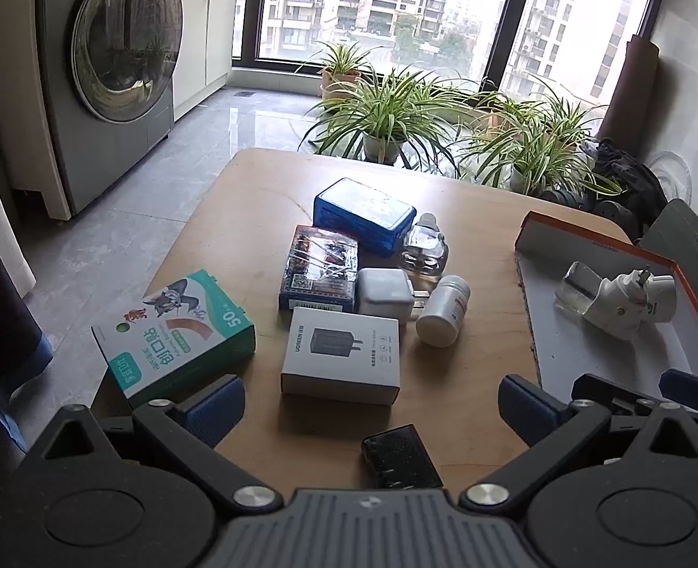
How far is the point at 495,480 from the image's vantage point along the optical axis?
0.06 metres

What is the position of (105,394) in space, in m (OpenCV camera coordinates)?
(-0.168, 0.074, 0.227)

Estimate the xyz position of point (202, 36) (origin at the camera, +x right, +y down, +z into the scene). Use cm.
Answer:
(-60.1, -98.4, 128.0)

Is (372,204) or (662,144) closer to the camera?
(372,204)

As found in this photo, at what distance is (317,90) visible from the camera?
1718 millimetres

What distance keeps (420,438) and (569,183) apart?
116.8 cm

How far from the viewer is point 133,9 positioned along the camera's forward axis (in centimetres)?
75.1

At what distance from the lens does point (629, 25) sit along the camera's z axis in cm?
125.6

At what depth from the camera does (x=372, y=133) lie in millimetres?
1182

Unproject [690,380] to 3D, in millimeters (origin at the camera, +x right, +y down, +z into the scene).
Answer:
(186, 53, 152)

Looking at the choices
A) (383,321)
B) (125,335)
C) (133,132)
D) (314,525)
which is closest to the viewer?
(314,525)

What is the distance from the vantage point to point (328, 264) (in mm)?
319

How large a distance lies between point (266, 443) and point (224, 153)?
1201mm

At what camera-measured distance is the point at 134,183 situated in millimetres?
1044

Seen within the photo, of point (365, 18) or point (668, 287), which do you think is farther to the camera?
point (365, 18)

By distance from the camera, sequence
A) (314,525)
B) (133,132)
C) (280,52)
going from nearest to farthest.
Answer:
(314,525), (133,132), (280,52)

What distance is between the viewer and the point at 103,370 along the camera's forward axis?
619 mm

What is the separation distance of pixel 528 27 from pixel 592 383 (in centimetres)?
191.4

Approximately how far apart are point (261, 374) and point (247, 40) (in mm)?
1908

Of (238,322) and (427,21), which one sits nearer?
(238,322)

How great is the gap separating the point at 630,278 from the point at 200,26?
1611 mm

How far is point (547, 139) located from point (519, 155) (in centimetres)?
23.7

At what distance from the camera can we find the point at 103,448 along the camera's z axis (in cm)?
6.7
